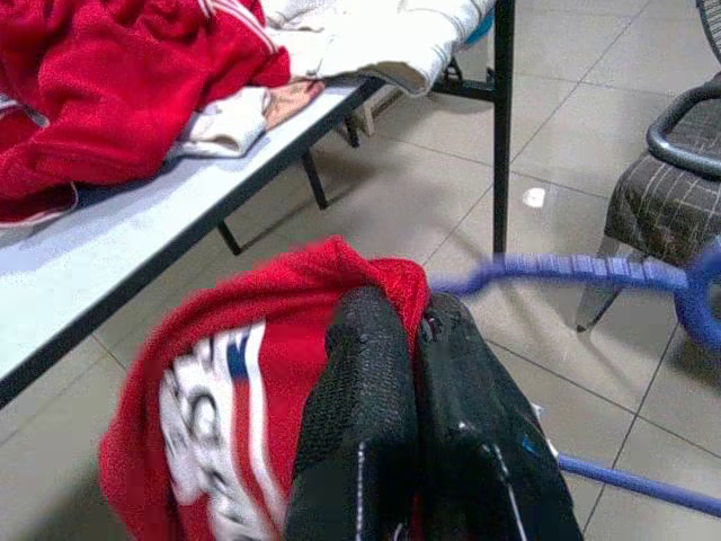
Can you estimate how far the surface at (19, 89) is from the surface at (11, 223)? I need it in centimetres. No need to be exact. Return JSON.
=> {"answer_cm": 12}
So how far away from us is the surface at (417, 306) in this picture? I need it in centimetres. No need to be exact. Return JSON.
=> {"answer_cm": 8}
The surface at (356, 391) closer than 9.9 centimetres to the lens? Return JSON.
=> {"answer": true}
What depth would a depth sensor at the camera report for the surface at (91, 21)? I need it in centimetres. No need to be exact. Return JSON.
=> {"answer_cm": 34}
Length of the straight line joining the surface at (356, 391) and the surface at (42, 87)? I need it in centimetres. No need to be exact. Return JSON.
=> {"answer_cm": 38}
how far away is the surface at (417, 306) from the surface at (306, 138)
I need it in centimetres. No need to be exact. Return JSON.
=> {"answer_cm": 31}
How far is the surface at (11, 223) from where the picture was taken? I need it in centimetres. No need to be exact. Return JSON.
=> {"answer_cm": 31}
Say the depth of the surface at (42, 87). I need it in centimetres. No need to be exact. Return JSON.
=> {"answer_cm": 32}
